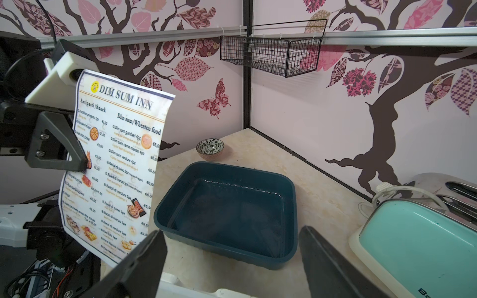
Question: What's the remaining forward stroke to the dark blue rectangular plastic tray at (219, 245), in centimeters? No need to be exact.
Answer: 17 cm

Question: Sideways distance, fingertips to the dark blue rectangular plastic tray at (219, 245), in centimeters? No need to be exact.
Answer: left: 3 cm

